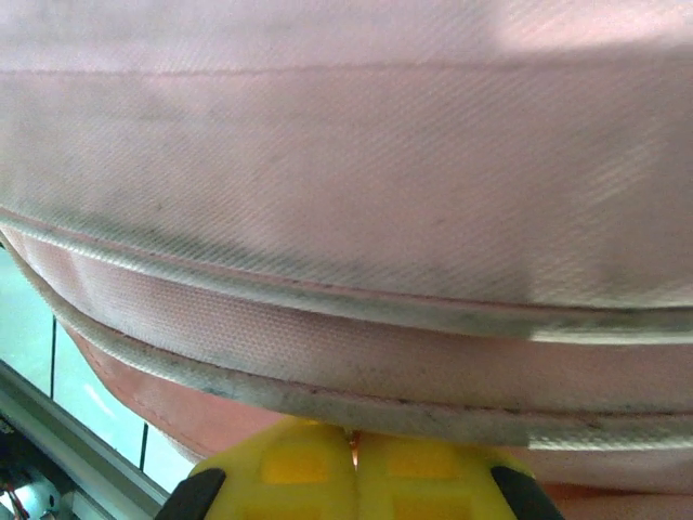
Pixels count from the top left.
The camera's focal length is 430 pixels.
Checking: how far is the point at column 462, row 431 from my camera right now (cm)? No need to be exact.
about 6 cm

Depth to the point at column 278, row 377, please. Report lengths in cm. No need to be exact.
about 7 cm

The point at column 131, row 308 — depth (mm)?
about 82 mm

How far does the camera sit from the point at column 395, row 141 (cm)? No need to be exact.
about 6 cm

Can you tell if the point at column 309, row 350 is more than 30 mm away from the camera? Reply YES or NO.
YES

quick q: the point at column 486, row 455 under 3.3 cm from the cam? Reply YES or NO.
NO

